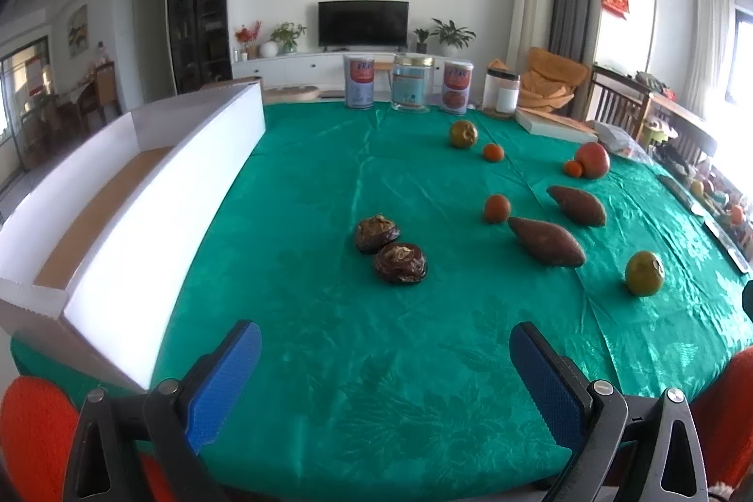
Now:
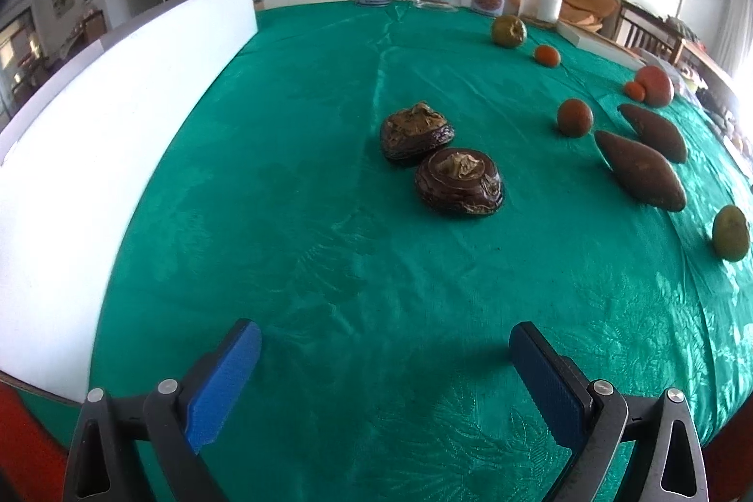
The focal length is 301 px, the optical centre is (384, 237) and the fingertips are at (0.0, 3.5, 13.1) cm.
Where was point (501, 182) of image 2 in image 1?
[425, 262]
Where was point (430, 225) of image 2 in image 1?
[381, 290]
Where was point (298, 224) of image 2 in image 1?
[303, 288]
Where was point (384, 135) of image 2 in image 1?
[356, 234]
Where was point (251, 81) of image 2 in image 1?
[263, 184]
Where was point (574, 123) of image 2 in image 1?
[493, 214]
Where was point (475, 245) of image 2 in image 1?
[408, 300]
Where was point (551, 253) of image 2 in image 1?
[460, 304]
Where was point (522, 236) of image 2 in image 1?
[440, 294]
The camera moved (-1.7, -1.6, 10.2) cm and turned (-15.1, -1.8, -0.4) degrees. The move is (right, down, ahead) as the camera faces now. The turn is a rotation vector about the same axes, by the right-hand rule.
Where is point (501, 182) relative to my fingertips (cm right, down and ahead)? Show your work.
Match in image 1: (425, 262)
Lens distortion: too large to triangulate
Depth by eye ≈ 14.0 cm
Right of the camera ≈ 5.8 cm
Down from the camera ≈ -2.7 cm
From the fingertips = (right, down, depth) - fingertips = (5.8, -2.7, 14.0) - (0.0, 3.5, 13.1) = (5.8, -6.2, 0.9) cm
Would closing now pinch that exact spot? no
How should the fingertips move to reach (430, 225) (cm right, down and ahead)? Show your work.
Match in image 1: (381, 290)
Lens distortion: small
Corrected for the turn = (381, 290) rotated by (15.1, 1.8, 0.4) degrees = (390, 210)
Shift in x = 390 - 430 = -40 px
Pixels from centre = 390 - 384 = 6 px
Depth = (focal length * move right - pixels from centre * move ahead) / shift = (301 * (-1.7) - 6 * 10.2) / (-40) = (-511.7 - 61.2) / (-40) = -572.9 / (-40) = 14.3 cm
Right of the camera = (x - centre x) * depth / focal length = (430 - 384) * 14.3 / 301 = 2.2 cm
Down from the camera = (y - centre y) * depth / focal length = (225 - 237) * 14.3 / 301 = -0.6 cm
From the fingertips = (right, down, depth) - fingertips = (2.2, -0.6, 14.3) - (0.0, 3.5, 13.1) = (2.2, -4.1, 1.2) cm
Would closing now pinch that exact spot? no
